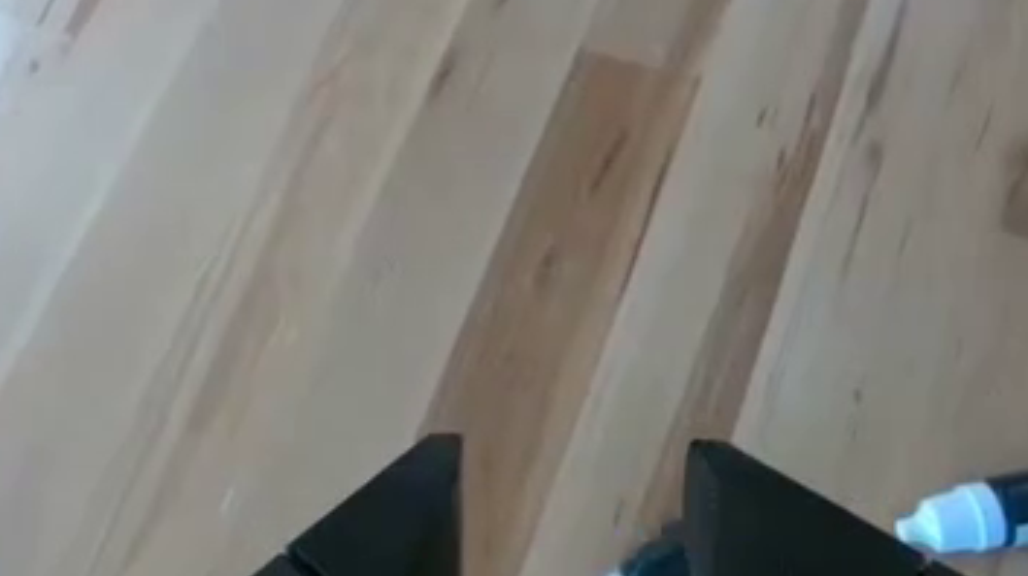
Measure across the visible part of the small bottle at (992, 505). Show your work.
Physical size ≈ 1.9 cm
Endpoints: (987, 478), (1002, 549)
Apparent size = √((1002 − 987)² + (549 − 478)²) = 73 px
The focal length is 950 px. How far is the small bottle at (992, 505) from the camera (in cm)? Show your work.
Depth = focal length × physical size / apparent size = 950 × 1.9 / 73 = 24.7 cm
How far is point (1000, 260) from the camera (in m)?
0.287
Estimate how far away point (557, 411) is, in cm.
28.5
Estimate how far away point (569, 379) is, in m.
0.288
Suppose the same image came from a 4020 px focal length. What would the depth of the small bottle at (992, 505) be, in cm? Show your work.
Depth = focal length × physical size / apparent size = 4020 × 1.9 / 73 = 104.6 cm
